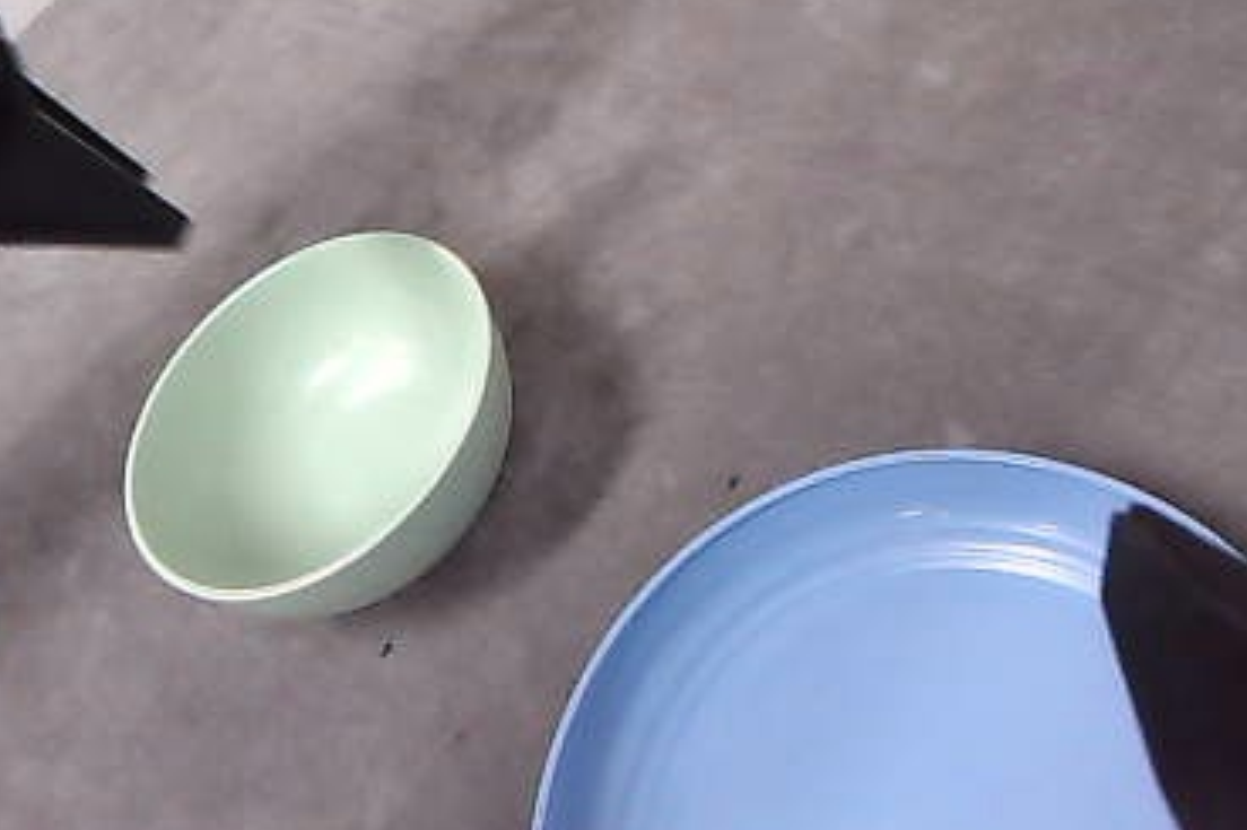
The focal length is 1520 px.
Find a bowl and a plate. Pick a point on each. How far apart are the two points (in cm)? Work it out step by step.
Bowl: pixel (320, 415), depth ≈ 55.7 cm
Plate: pixel (889, 736), depth ≈ 39.1 cm
Offset in the image plane ≈ 17.9 cm
Depth offset = 55.7 − 39.1 = 16.6 cm
Total distance = √(offset in the image plane² + depth offset²) = √(17.9² + 16.6²) = 24.4 cm
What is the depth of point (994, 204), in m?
0.489
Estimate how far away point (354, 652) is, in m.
0.489
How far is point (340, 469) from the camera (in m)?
0.542
